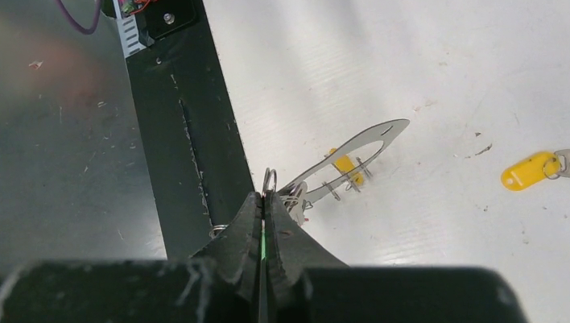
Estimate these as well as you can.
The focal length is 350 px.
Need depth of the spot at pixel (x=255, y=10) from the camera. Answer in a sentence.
The spot at pixel (x=255, y=10) is at a depth of 0.411 meters.

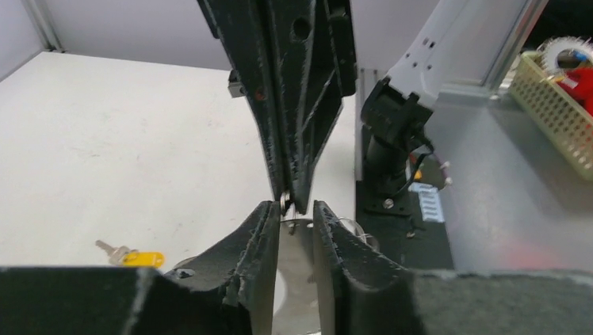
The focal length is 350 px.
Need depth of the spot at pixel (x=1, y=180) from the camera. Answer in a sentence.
The spot at pixel (x=1, y=180) is at a depth of 0.498 meters.

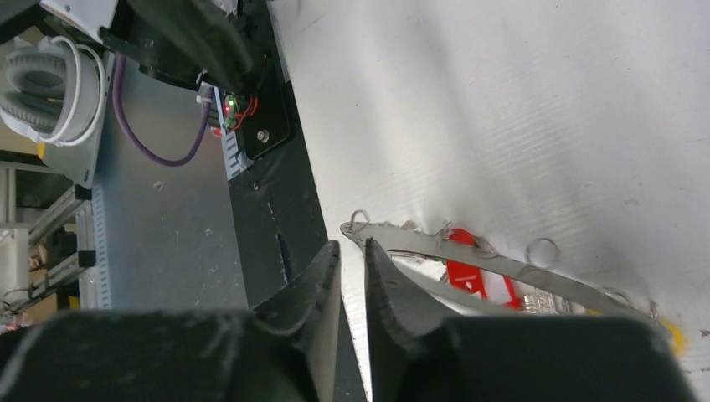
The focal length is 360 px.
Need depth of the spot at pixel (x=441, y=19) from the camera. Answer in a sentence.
The spot at pixel (x=441, y=19) is at a depth of 0.293 meters.

